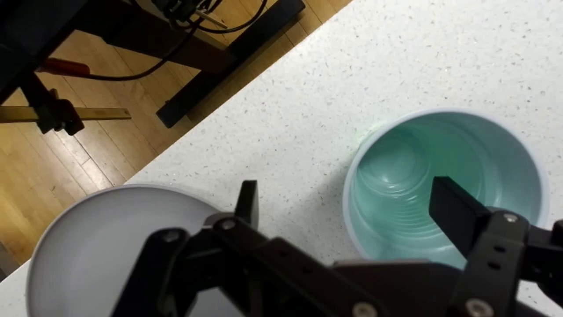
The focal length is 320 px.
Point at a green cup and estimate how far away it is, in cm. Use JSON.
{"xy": [442, 142], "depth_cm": 21.2}
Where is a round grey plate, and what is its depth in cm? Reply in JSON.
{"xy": [93, 239], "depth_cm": 30.9}
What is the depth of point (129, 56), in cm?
116.9
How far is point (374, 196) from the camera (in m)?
0.250
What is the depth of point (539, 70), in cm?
24.3
